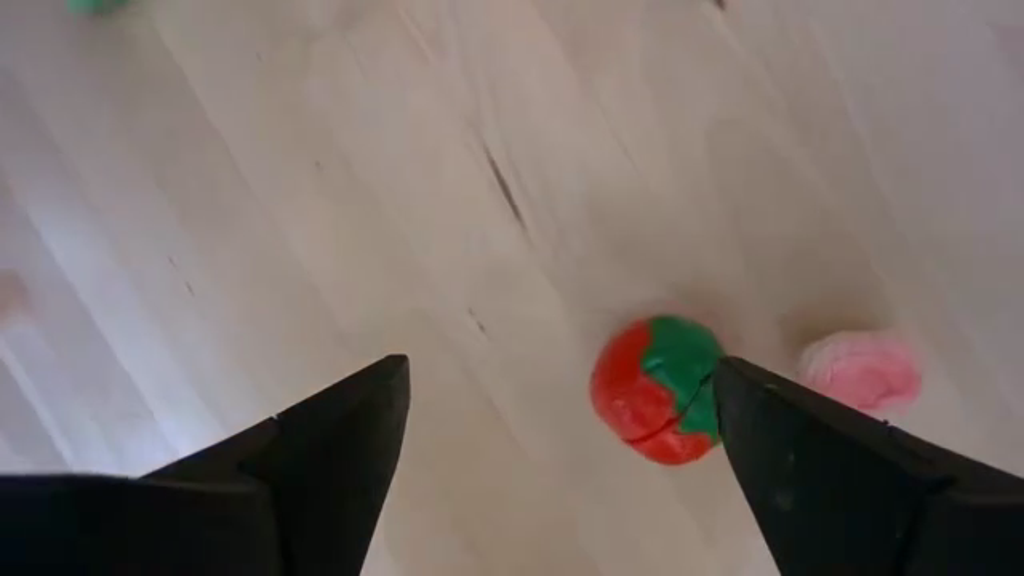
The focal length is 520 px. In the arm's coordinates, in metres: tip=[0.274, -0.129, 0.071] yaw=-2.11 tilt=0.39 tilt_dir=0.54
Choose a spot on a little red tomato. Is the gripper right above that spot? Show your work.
Little red tomato: at (655, 392)
Spot straight below the gripper: (617, 318)
Gap right in the image ~ 0.015 m
Gap up in the image ~ -0.014 m
Image right, in the arm's axes = (cos(yaw), sin(yaw)) = (cos(-2.11), sin(-2.11)) = (-0.513, -0.858)
Image up, in the arm's axes = (-sin(yaw), cos(yaw)) = (0.858, -0.513)
Move = gap right * image right + gap up * image up = 0.015 * (-0.513, -0.858) + (-0.014) * (0.858, -0.513) = (-0.020, -0.006) m
New position = tip + move = (0.274, -0.129) + (-0.020, -0.006) = (0.254, -0.135) m
Distance to move = sqrt((-0.020)**2 + (-0.006)**2) = 0.021 m
Lined up (within 0.02 m)? 0.021 >= 0.02, so no
